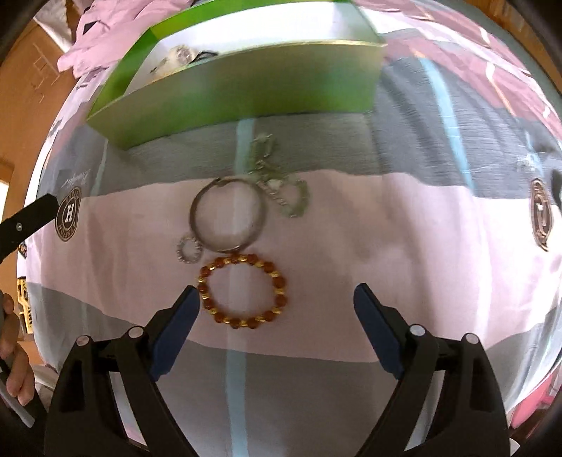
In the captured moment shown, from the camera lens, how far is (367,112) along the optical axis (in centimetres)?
15.4

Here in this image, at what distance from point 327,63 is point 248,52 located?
0.052 meters

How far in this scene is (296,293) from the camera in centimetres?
13.8

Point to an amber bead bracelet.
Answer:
(242, 289)

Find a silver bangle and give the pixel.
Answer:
(226,214)

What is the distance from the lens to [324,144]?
0.513 ft

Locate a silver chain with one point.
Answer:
[281,183]

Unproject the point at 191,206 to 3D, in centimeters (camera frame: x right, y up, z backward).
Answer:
(-7.0, 1.8, -16.5)

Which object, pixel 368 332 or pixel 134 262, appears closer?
pixel 368 332

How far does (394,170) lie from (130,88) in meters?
0.314

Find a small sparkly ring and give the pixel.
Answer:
[188, 249]

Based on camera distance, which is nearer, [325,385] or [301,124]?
[325,385]

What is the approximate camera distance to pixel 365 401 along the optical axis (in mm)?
111

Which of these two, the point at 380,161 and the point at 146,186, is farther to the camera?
the point at 146,186

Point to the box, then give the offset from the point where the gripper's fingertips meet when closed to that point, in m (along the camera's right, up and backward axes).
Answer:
[245, 91], offset (-0.025, 0.140, -0.009)

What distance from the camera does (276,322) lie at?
13.6 cm

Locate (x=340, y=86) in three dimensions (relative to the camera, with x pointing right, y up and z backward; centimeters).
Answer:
(4.6, 10.5, -12.9)

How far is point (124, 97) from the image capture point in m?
0.120

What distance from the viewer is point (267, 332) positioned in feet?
0.445

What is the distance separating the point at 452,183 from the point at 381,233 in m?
0.082

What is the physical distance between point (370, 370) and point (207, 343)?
0.120m

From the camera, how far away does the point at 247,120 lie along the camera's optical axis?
6.83 inches
